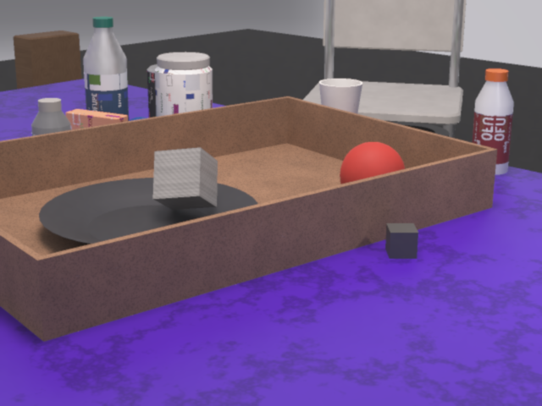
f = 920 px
Q: Which would the camera see as farther away: the bottle at <105, 71> or the cube at <185, 178>? Return JSON.
A: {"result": "bottle"}
Q: How far does the spot at pixel <330, 180> lie from the point of view of this shot? (in feet) Return JSON.
A: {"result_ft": 4.1}
Q: What distance separates the spot at pixel <123, 74> from the camera? (in feet) Return JSON.
A: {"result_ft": 4.5}
Q: Which one is more in the foreground, the spot at pixel <86, 296> or the spot at pixel <210, 86>? Return JSON.
A: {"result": "spot at pixel <86, 296>"}
Q: Please report the distance between the lens and the spot at pixel <414, 112>. (in feet) Return JSON.
A: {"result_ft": 8.0}
